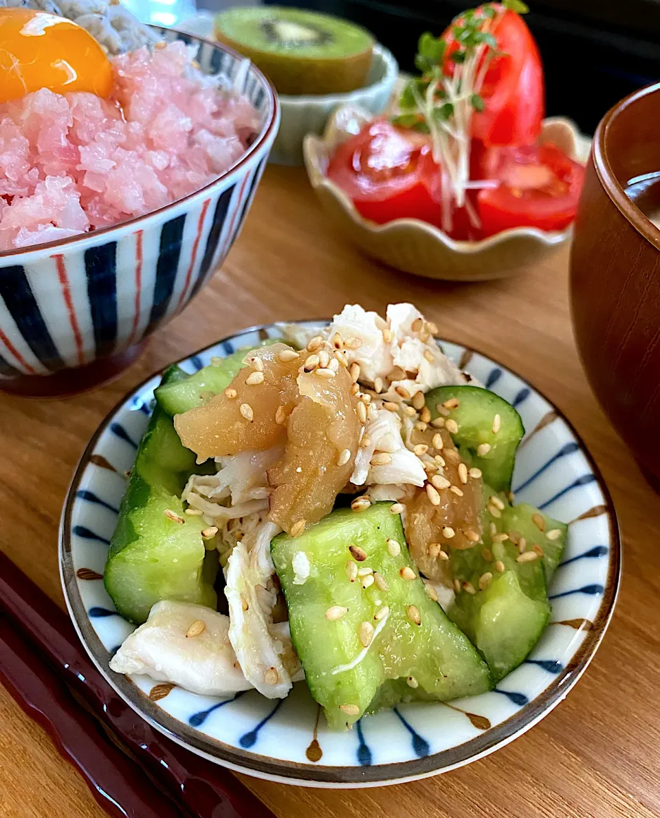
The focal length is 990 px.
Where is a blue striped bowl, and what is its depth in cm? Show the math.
Pixel: (297, 714)
Endpoints: (76, 624), (612, 599)
Apparent size = √((612 - 76)² + (624 - 599)²) = 537 px
True size ≈ 10.4 cm
Distance from the camera = focal length · true size / apparent size = 990 · 10.4 / 537 = 19.2 cm
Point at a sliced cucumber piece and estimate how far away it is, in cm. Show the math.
Pixel: (155, 531)
Endpoints: (141, 621), (170, 369)
Apparent size = √((170 - 141)² + (621 - 369)²) = 254 px
True size ≈ 5.1 cm
Distance from the camera = focal length · true size / apparent size = 990 · 5.1 / 254 = 19.9 cm
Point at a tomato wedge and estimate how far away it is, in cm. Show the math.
Pixel: (394, 178)
Endpoints: (343, 143), (474, 233)
Apparent size = √((474 - 343)² + (233 - 143)²) = 159 px
True size ≈ 5.0 cm
Distance from the camera = focal length · true size / apparent size = 990 · 5.0 / 159 = 31.1 cm
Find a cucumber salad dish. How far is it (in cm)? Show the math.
Pixel: (330, 526)
Endpoints: (114, 532), (562, 523)
Apparent size = √((562 - 114)² + (532 - 523)²) = 448 px
True size ≈ 9.0 cm
Distance from the camera = focal length · true size / apparent size = 990 · 9.0 / 448 = 19.9 cm
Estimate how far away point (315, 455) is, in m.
0.194
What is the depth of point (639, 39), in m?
0.407
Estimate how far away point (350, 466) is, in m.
0.199
